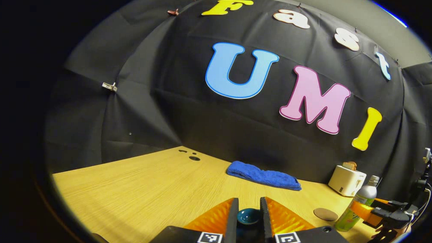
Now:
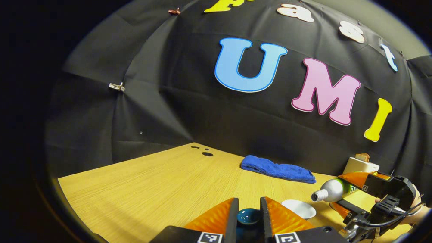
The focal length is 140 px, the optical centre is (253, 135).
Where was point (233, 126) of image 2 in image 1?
[220, 132]
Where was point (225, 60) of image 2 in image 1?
[217, 66]
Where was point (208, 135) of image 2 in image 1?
[195, 140]
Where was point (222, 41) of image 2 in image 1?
[215, 46]
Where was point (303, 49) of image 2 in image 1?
[294, 57]
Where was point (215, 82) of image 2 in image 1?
[205, 86]
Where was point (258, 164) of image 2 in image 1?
[244, 170]
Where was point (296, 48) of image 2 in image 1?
[289, 55]
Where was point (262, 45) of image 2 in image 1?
[254, 52]
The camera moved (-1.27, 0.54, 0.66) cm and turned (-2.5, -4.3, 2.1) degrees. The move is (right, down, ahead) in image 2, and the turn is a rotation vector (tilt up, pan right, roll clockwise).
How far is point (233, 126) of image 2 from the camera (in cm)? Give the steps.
In image 1: (220, 132)
Lens distortion: small
Without the rotation = (220, 132) rotated by (2.5, 4.3, -2.1) degrees = (231, 127)
Shift in x = 231 - 233 = -2 px, too small to triangulate
Depth by eye: about 73.1 cm
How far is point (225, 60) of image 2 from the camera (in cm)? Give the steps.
In image 1: (217, 66)
Lens distortion: too large to triangulate
Depth by eye: about 60.5 cm
